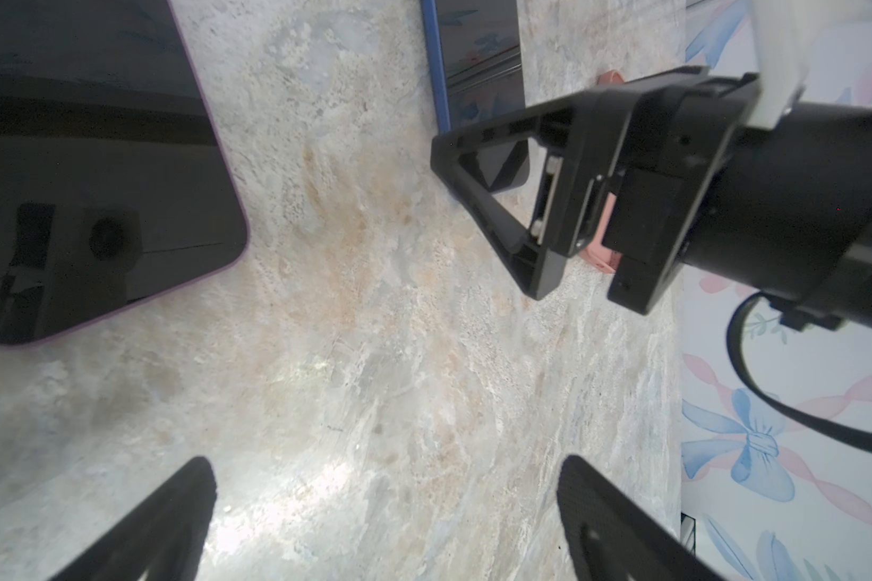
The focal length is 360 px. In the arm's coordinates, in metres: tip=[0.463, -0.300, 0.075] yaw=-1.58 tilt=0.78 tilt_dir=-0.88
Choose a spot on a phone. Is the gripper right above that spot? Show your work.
Phone: pixel (475, 26)
Spot straight below the gripper: (293, 409)
Gap right in the picture ~ 0.093 m
Gap up in the picture ~ 0.170 m
Picture right, in the arm's axes = (cos(yaw), sin(yaw)) = (cos(-1.58), sin(-1.58)) = (-0.009, -1.000)
Picture up, in the arm's axes = (-sin(yaw), cos(yaw)) = (1.000, -0.009)
Move = gap right * picture right + gap up * picture up = 0.093 * (-0.009, -1.000) + 0.170 * (1.000, -0.009) = (0.169, -0.095) m
New position = tip + move = (0.463, -0.300) + (0.169, -0.095) = (0.632, -0.395) m
Distance to move = sqrt(0.169**2 + (-0.095)**2) = 0.194 m
Lined up (within 0.02 m)? 0.194 >= 0.02, so no
